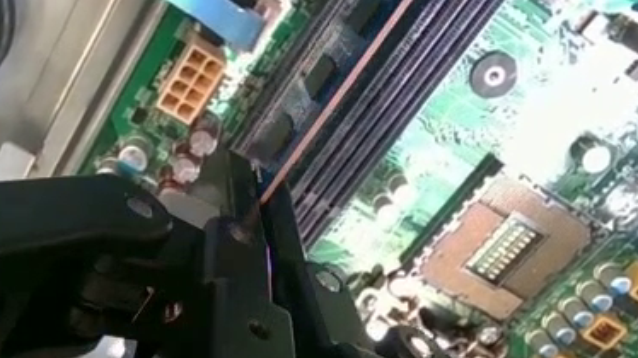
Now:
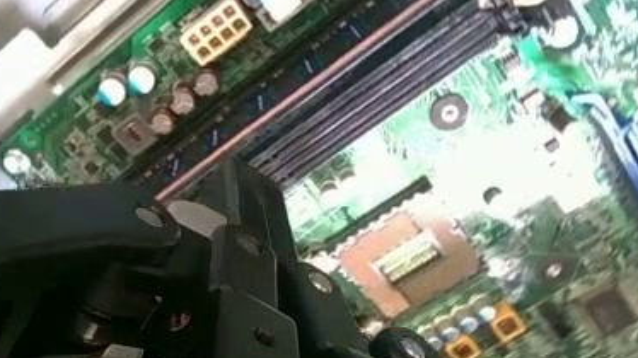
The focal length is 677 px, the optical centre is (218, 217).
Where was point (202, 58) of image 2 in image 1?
[187, 117]
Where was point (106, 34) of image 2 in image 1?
[87, 121]
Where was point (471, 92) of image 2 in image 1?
[513, 44]
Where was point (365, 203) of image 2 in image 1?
[430, 205]
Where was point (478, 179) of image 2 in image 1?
[557, 138]
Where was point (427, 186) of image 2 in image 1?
[496, 166]
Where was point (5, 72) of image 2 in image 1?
hidden
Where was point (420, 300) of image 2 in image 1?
[533, 291]
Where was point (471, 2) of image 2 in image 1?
out of view
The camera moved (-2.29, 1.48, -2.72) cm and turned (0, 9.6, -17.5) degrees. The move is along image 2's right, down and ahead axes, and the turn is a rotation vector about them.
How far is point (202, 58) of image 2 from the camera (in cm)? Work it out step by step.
Match in image 1: (187, 117)
Lens distortion: small
With the camera's turn undone = (187, 117) rotated by (0, -9.6, 17.5) degrees = (106, 93)
Disparity in x = 106 − 202 = -96 px
Pixels from centre = 106 − 218 = -112 px
Depth = (focal length × move right − pixels from centre × move ahead) / disparity = (677 × (-2.29) − (-112) × (-2.72)) / (-96) = (-1550.33 − 304.64) / (-96) = -1854.97 / (-96) = 19.3 cm
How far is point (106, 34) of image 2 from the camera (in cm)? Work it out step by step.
Match in image 1: (87, 121)
Lens distortion: small
With the camera's turn undone = (87, 121) rotated by (0, -9.6, 17.5) degrees = (3, 63)
Disparity in x = 3 − 106 = -103 px
Pixels from centre = 3 − 218 = -215 px
Depth = (focal length × move right − pixels from centre × move ahead) / disparity = (677 × (-2.29) − (-215) × (-2.72)) / (-103) = (-1550.33 − 584.8) / (-103) = -2135.13 / (-103) = 20.7 cm
